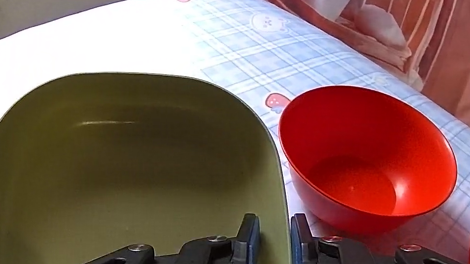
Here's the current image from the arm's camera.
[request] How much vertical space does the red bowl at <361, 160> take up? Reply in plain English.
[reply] The red bowl at <361, 160> rises 5.1 cm from the table.
